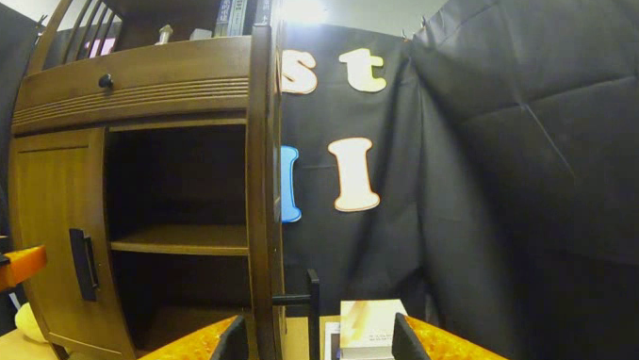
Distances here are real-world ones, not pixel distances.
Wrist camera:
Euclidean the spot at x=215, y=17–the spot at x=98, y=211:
76.3cm.
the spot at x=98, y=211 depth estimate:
40.8cm.
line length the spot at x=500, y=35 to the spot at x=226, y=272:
113.5cm.
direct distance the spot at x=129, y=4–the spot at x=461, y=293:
156.1cm.
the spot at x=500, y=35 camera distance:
68.9cm.
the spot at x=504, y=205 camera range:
72.5cm.
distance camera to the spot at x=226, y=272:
79.4cm.
